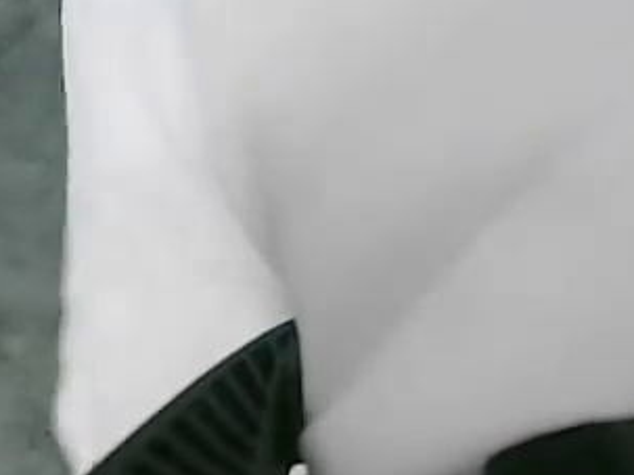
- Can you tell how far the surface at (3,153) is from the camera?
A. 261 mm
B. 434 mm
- A
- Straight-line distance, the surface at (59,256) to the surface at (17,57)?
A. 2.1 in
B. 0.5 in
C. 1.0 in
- A
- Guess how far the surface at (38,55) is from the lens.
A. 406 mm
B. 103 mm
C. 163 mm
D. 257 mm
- D
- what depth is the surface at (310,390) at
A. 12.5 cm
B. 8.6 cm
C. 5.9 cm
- A
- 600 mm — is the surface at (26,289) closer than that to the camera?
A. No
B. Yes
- B
